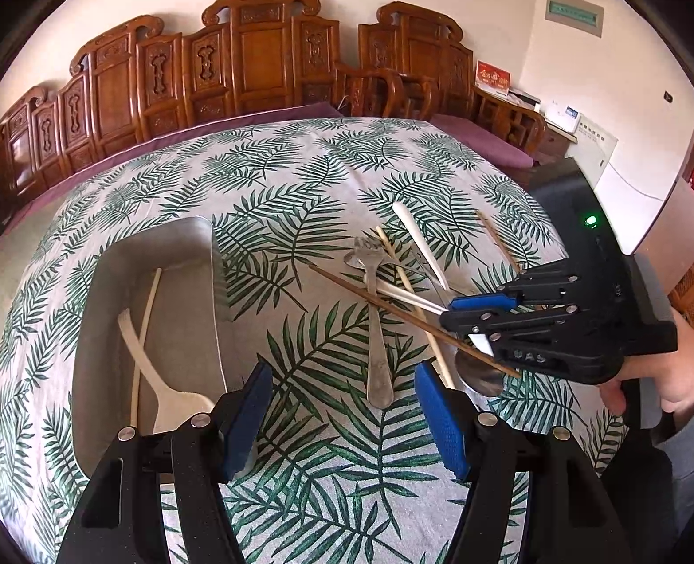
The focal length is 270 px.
Along the camera's viewing axis, the cream plastic fork at pixel <143, 354> is 0.172 m out.
Along the camera's viewing axis, the spot at <534, 260> is 0.297 m out.
Along the camera's viewing axis, the grey rectangular metal tray at pixel <123, 279> is 0.202 m out.
Along the camera's viewing axis, the spot at <246, 371> is 0.182 m out.
Along the camera's viewing axis, the spot at <226, 438> is 0.068 m out.
Along the camera's viewing axis, the spot at <204, 485> is 0.046 m out.
